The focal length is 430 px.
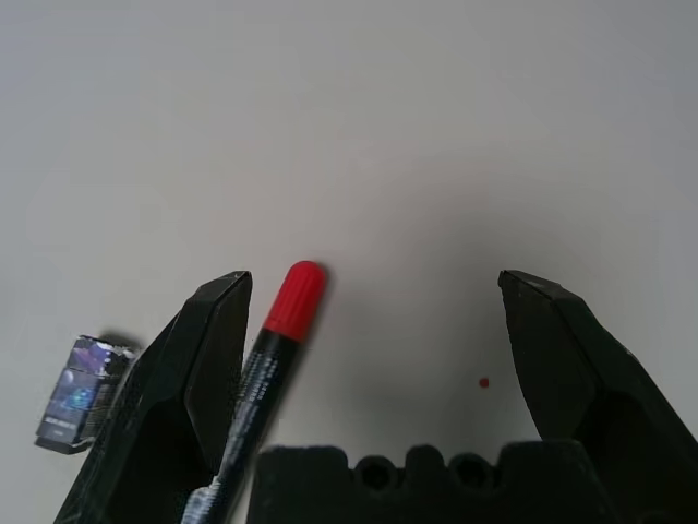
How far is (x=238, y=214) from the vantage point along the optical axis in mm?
198

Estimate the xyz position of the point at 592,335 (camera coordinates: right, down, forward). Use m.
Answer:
(0.051, 0.015, 0.086)

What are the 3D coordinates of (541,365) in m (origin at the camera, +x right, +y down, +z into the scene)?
(0.045, 0.023, 0.097)

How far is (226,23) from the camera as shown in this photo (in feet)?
0.734

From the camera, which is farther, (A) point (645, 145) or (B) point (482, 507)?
(A) point (645, 145)

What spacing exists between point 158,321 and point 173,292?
0.014 meters

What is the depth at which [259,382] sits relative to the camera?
166 mm

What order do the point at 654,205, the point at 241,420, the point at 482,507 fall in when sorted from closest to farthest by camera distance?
the point at 482,507
the point at 241,420
the point at 654,205

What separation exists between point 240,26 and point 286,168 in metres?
0.085

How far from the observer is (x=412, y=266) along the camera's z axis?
194 millimetres

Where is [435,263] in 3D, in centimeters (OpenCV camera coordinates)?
(4.2, 0.1, 19.4)

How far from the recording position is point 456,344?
186mm

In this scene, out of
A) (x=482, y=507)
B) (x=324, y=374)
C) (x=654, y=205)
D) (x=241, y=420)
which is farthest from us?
(x=654, y=205)

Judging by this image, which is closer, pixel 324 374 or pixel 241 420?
pixel 241 420

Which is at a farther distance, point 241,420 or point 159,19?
point 159,19

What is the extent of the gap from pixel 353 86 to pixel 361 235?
0.258ft

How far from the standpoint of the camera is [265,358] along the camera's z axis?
169 millimetres

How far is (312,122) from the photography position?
21.0 cm

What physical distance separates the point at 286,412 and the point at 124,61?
18.9 cm

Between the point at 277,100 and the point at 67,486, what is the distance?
190mm

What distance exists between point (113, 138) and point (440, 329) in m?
0.177

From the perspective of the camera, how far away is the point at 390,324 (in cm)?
18.8

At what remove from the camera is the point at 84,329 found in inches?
7.27
